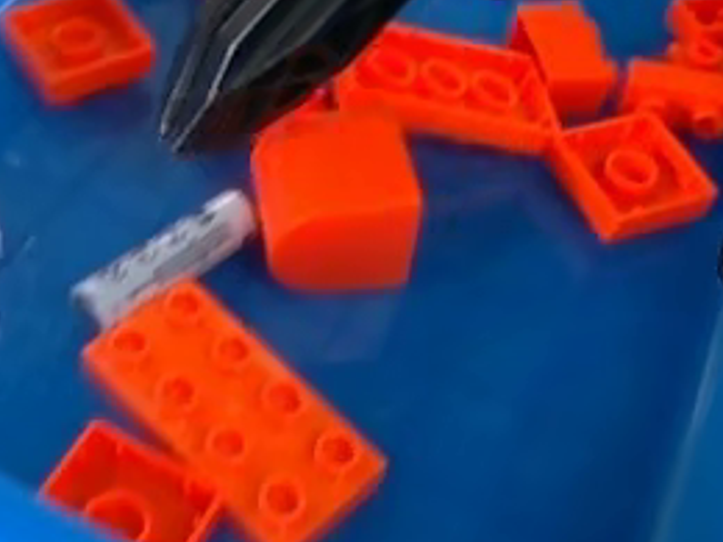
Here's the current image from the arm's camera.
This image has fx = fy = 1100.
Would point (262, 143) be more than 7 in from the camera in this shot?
yep
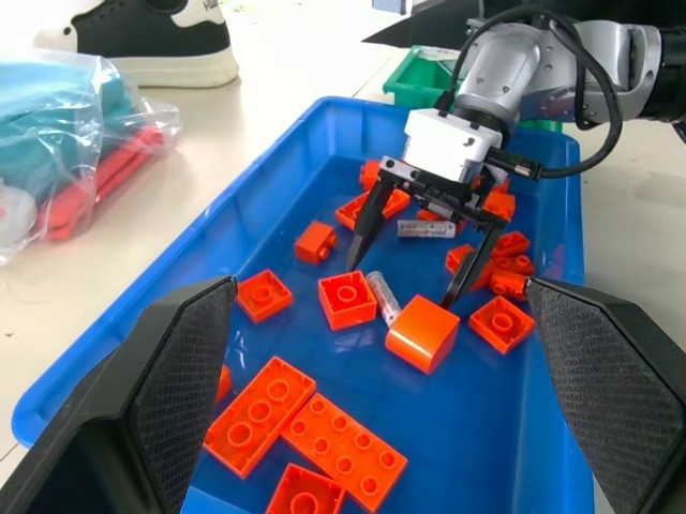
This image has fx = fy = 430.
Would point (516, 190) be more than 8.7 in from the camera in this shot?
yep
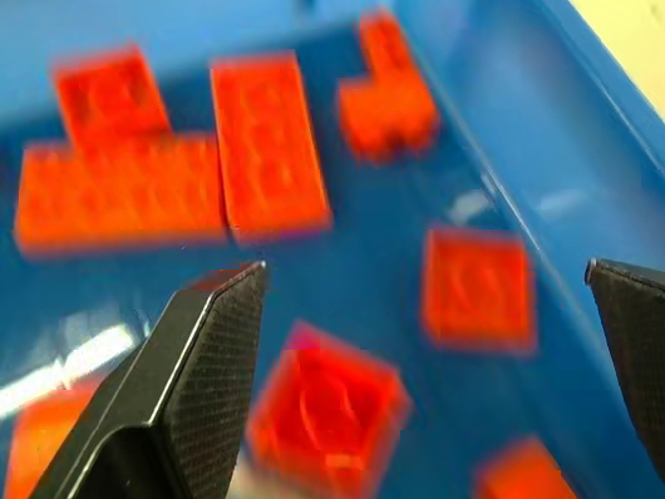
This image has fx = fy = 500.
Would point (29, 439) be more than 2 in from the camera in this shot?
yep
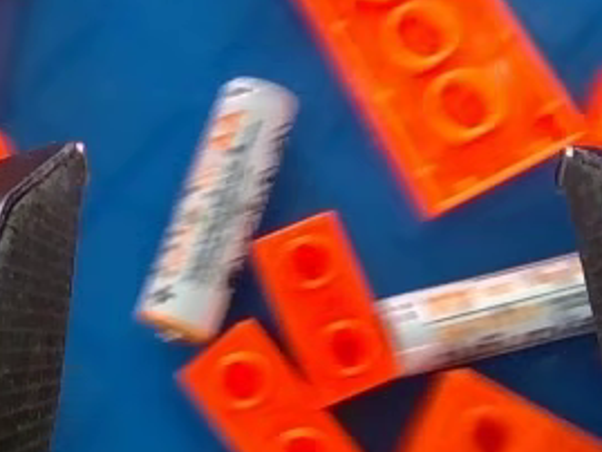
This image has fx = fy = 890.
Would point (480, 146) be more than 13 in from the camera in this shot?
nope
